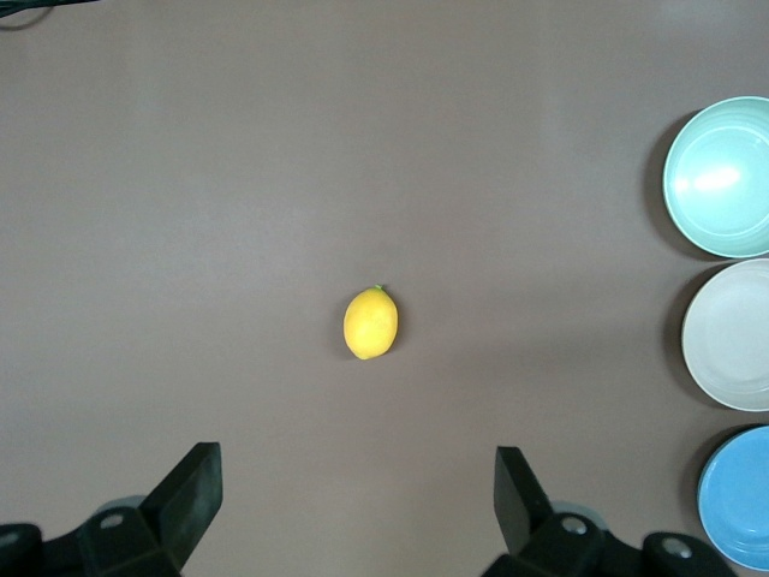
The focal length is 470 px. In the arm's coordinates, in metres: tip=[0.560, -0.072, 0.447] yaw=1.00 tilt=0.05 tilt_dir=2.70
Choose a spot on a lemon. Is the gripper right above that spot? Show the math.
Lemon: at (373, 313)
Going straight down, the gripper lands at: (382, 333)
Offset right in the image ≈ -0.011 m
Offset up in the image ≈ 0.024 m
Image right, in the arm's axes = (cos(yaw), sin(yaw)) = (cos(1.00), sin(1.00)) = (0.540, 0.841)
Image up, in the arm's axes = (-sin(yaw), cos(yaw)) = (-0.841, 0.540)
Move = offset right · image right + offset up · image up = -0.011 · (0.540, 0.841) + 0.024 · (-0.841, 0.540) = (-0.026, 0.004) m
Goal = tip + move = (0.560, -0.072) + (-0.026, 0.004) = (0.534, -0.068) m
Distance to move = √((-0.026)² + 0.004²) = 0.026 m
Lined up (within 0.02 m)? 0.026 ≥ 0.02, so no
